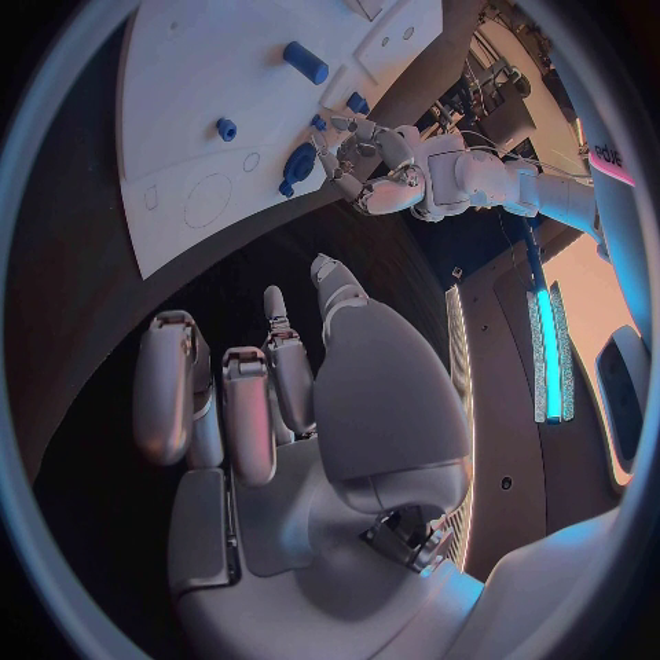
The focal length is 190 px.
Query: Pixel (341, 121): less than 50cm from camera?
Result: Yes
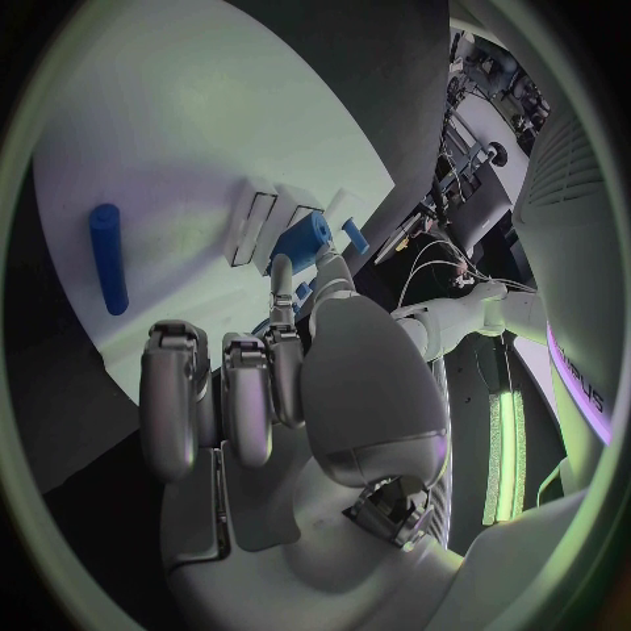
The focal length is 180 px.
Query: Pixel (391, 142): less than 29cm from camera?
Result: Yes
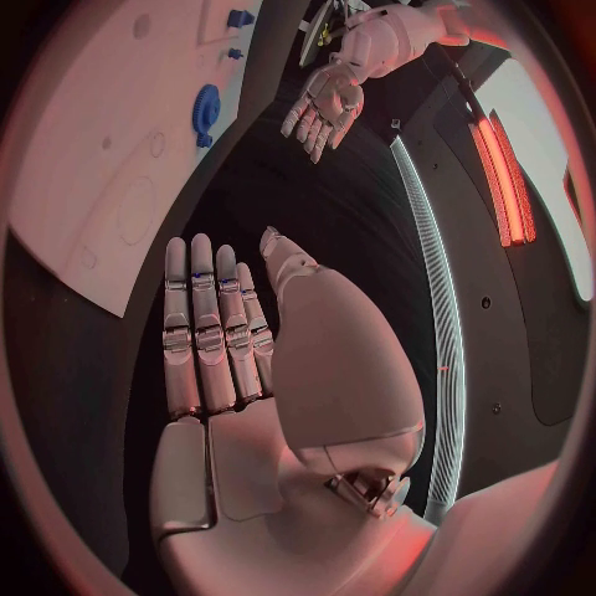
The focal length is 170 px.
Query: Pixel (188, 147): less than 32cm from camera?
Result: Yes
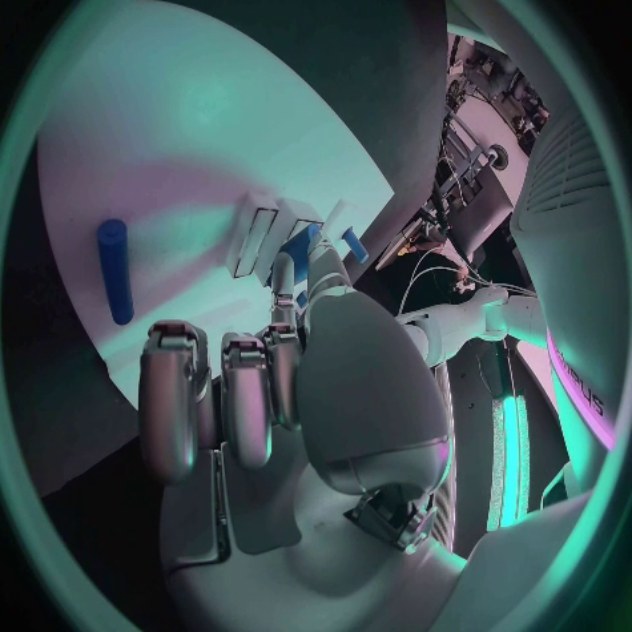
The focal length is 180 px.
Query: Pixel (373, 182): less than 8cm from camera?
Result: No
